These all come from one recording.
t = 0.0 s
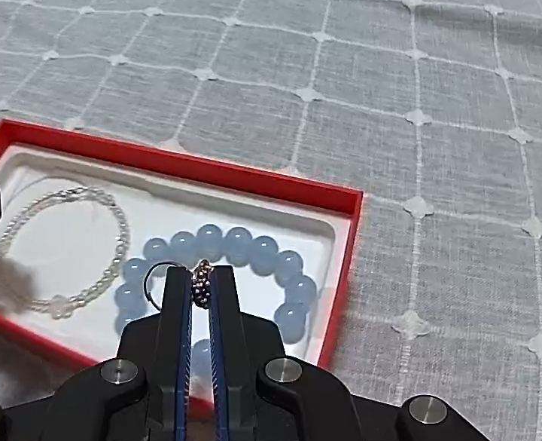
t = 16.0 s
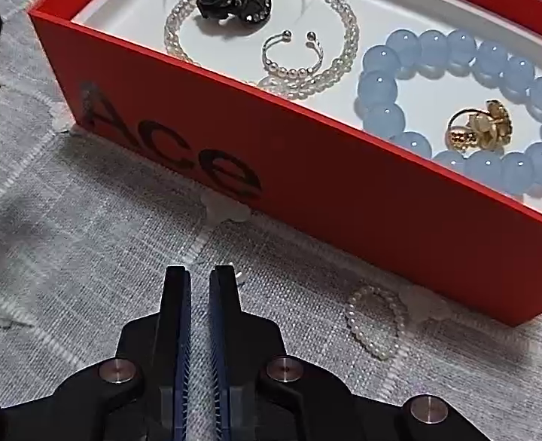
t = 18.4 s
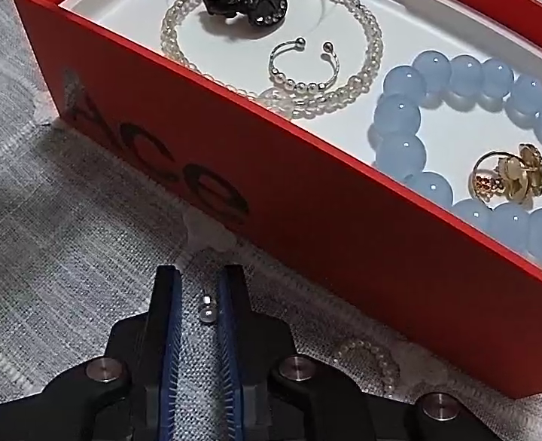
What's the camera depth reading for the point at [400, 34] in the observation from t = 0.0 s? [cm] 33.5
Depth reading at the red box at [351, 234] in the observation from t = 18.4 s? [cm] 9.9
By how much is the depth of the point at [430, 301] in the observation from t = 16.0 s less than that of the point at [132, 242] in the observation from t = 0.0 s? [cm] 4.8
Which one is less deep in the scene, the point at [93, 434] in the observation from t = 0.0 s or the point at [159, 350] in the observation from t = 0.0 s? point at [93, 434] in the observation from t = 0.0 s
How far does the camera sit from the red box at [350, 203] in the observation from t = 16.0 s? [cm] 12.2
